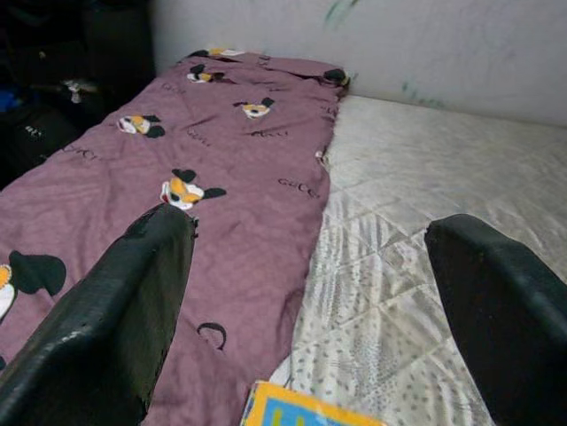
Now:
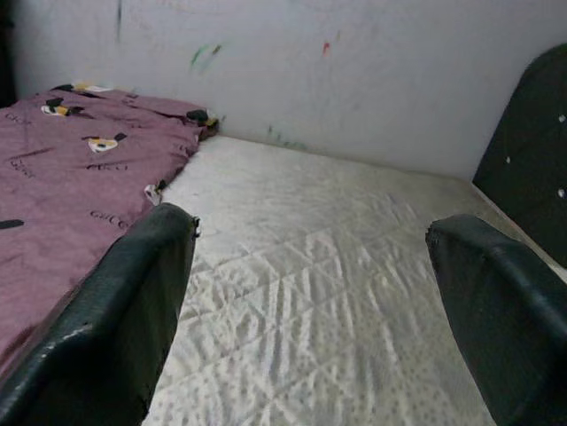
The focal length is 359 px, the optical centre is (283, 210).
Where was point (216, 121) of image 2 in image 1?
[349, 79]
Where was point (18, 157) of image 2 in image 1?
[190, 126]
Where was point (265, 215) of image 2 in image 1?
[434, 180]
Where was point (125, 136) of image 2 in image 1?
[272, 100]
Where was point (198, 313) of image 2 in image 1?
[415, 284]
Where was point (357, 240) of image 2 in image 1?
[540, 209]
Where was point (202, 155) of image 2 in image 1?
[343, 117]
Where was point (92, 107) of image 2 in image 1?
[231, 72]
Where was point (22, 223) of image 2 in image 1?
[224, 191]
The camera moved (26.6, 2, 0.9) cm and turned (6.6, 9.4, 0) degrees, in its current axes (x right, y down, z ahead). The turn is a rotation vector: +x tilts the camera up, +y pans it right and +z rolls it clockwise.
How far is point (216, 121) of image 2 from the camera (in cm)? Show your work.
Same point in image 1: (349, 79)
Lens distortion: small
Corrected for the turn = (349, 79) rotated by (-6.6, -9.4, 0) degrees = (288, 126)
Parallax in x = 288 - 216 = 72 px
Pixels from centre = 288 - 283 = 5 px
Depth = (focal length · move right - pixels from centre · move ahead) / parallax = (359 · 26.6 - 5 · 0.9) / 72 = (9549.4 - 4.5) / 72 = 9544.9 / 72 = 132.6 cm
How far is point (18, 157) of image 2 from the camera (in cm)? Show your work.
Same point in image 1: (190, 126)
Lens distortion: small
Corrected for the turn = (190, 126) rotated by (-6.6, -9.4, 0) degrees = (126, 165)
Parallax in x = 126 - 18 = 108 px
Pixels from centre = 126 - 283 = -157 px
Depth = (focal length · move right - pixels from centre · move ahead) / parallax = (359 · 26.6 - (-157) · 0.9) / 108 = (9549.4 - (-141.3)) / 108 = 9690.7 / 108 = 89.7 cm
